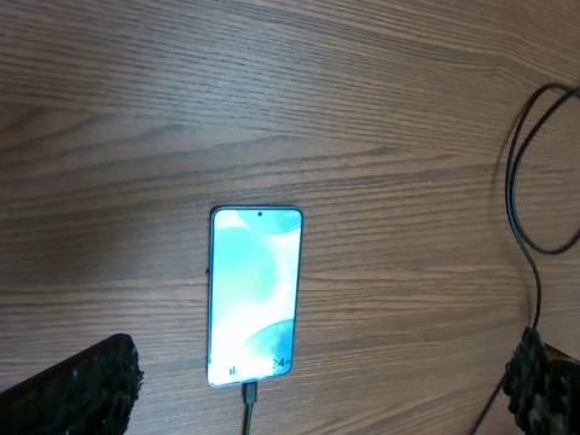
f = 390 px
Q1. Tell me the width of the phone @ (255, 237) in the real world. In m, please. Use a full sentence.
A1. The span of the phone @ (255, 237) from edge to edge is 0.074 m.

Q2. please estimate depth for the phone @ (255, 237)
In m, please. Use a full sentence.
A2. The phone @ (255, 237) lies at roughly 0.319 m from the camera.

